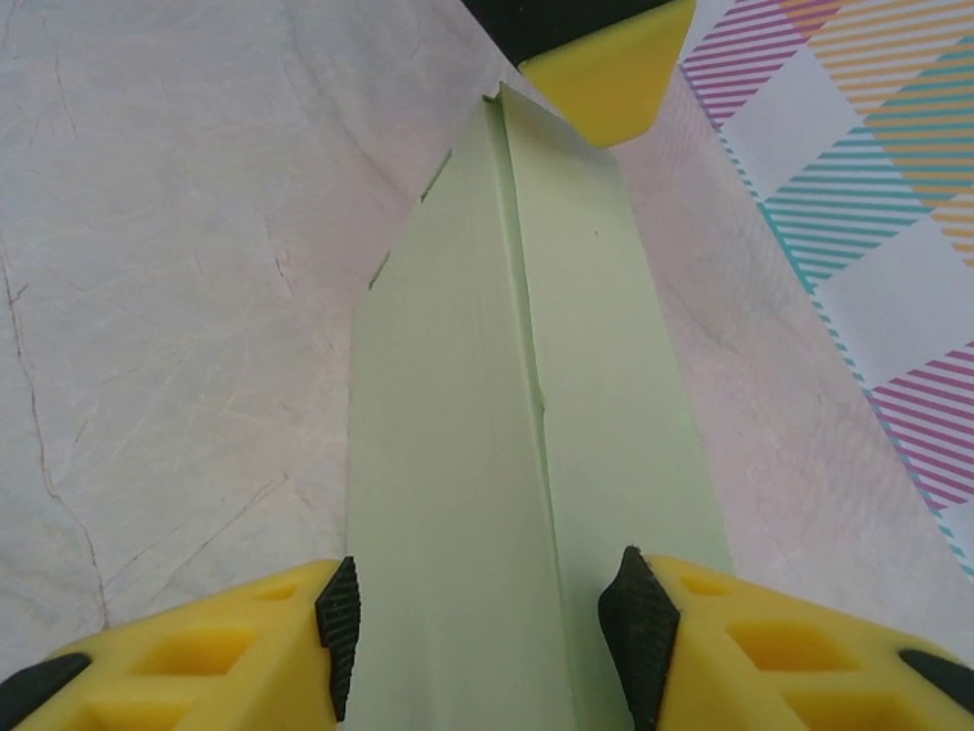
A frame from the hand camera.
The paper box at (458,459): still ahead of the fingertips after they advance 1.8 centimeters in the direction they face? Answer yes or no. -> Yes
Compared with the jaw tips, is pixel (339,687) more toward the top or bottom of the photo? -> Bottom
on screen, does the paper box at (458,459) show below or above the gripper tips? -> Above
